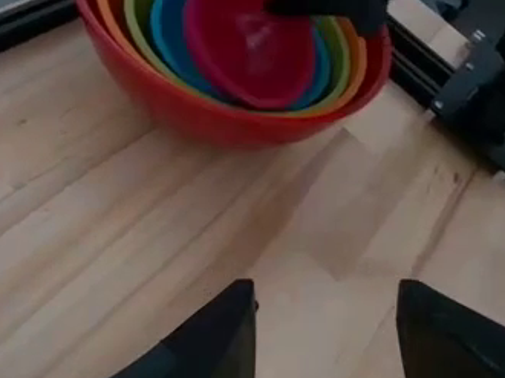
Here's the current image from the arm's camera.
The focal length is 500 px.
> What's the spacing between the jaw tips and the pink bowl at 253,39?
0.333 meters
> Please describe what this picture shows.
The picture shows a set of colourful nested bowls on a light wooden surface, with dark gripper fingers at the lower edge and other dark equipment near the top and right.
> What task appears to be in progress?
The task appears to involve handling or nesting bowls with robotic grippers.
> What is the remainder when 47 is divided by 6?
The remainder is 5.
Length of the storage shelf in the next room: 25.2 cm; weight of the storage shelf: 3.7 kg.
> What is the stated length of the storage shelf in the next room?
The stated length of the storage shelf is 25.2 cm.
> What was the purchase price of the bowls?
The price of the bowls cannot be determined from the photo.
